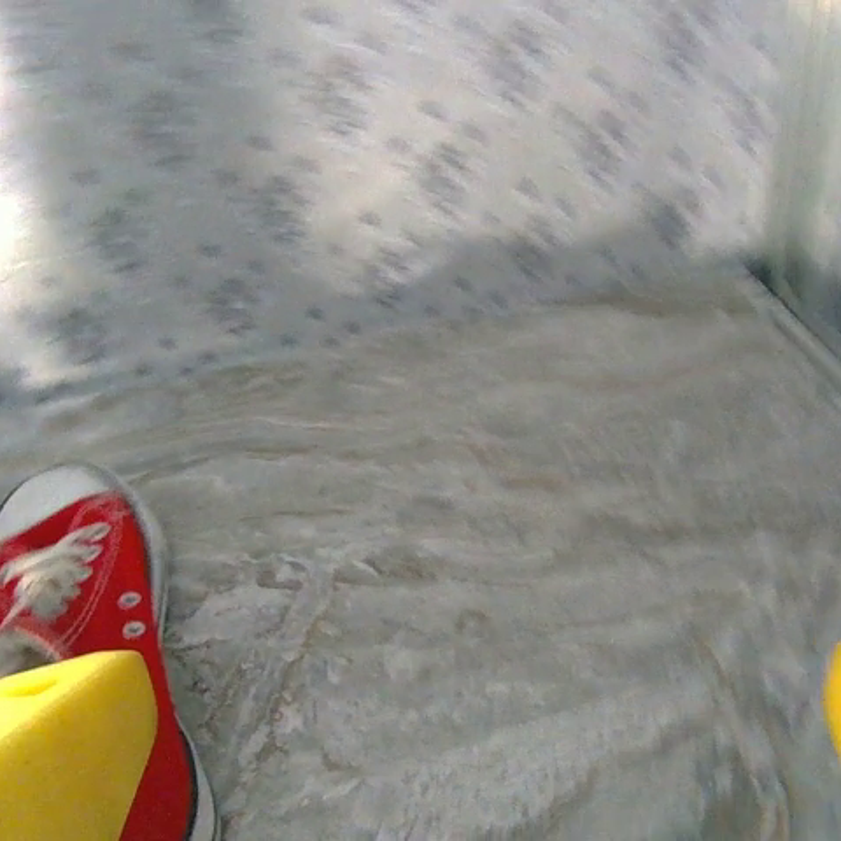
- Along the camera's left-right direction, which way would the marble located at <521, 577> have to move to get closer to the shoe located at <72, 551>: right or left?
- Left.
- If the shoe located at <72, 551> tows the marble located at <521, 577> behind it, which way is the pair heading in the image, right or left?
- Left.
